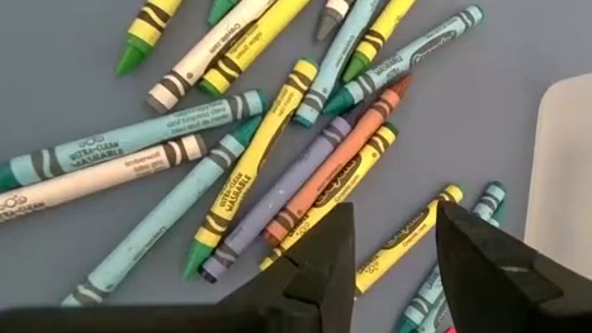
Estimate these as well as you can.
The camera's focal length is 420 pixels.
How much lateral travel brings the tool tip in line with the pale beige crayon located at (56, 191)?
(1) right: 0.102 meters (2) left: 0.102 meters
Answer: 2
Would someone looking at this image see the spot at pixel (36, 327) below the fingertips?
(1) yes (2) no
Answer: 1
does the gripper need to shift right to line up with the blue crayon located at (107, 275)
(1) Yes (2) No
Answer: 2
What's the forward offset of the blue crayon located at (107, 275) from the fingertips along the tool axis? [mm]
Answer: 15 millimeters
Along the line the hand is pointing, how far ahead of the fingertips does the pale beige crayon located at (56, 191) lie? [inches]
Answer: 0.7 inches
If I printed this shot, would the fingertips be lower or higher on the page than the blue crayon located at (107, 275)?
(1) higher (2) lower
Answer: 1
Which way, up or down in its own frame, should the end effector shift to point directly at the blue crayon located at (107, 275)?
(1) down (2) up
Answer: 1
